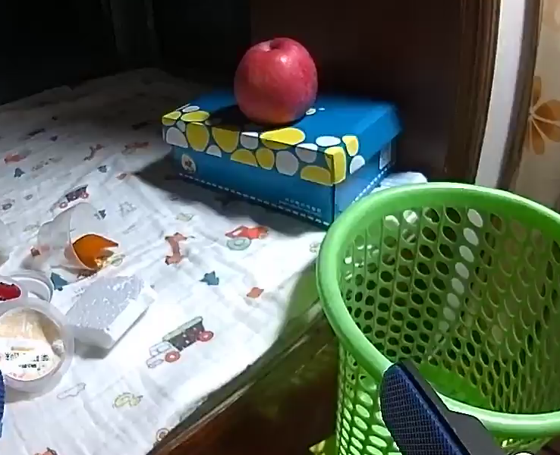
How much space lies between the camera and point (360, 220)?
0.387m

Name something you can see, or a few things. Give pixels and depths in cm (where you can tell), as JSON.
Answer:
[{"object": "round lidded cup", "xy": [29, 342], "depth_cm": 30.3}, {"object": "green mesh basket", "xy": [477, 327]}]

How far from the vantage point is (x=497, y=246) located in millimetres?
436

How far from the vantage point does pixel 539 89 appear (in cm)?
65.1

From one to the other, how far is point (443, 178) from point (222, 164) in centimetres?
25.1

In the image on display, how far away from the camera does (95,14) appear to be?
0.870m

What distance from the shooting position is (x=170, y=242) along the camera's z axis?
450mm

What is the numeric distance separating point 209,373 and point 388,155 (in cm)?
32.3

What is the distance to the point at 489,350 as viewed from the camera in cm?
47.4

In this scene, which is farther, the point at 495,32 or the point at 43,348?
the point at 495,32

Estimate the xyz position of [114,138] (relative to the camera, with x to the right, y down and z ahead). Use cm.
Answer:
(-25.1, -13.8, 67.6)

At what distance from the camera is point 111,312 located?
12.96 inches

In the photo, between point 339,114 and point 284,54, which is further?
point 339,114

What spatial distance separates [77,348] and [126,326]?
1.85 inches

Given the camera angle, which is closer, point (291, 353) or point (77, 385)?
point (77, 385)

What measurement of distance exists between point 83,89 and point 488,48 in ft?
2.417

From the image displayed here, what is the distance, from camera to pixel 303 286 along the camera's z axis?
0.381m

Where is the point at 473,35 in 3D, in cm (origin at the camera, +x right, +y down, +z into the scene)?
(20.6, -19.3, 42.4)
